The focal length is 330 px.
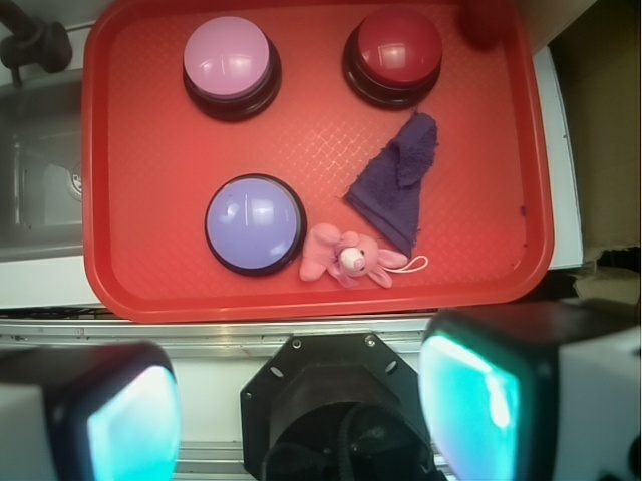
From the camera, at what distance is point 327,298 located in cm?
28.1

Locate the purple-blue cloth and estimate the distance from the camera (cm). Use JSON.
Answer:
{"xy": [397, 183], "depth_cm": 27.5}

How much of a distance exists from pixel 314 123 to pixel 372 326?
7.14 inches

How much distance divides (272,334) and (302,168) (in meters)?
0.14

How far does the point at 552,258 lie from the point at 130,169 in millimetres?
390

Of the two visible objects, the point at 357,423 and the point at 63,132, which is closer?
the point at 357,423

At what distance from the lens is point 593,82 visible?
27.8 centimetres

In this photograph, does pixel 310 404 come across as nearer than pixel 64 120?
Yes

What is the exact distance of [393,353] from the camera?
264 mm

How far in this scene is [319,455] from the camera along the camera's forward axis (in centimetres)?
18.9

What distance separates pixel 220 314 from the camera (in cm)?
27.3

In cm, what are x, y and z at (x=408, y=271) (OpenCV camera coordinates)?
(8.9, 2.2, 28.4)

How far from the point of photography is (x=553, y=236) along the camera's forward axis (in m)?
0.28

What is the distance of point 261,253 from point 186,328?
3.64 inches

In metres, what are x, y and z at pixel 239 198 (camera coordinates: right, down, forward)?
(-0.050, -0.036, 0.254)

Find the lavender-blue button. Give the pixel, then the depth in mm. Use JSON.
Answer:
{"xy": [255, 221], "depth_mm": 254}

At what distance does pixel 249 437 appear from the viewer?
0.26 metres

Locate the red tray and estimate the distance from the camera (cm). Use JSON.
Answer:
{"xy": [141, 242], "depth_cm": 28.3}

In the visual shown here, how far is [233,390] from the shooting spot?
0.912 ft
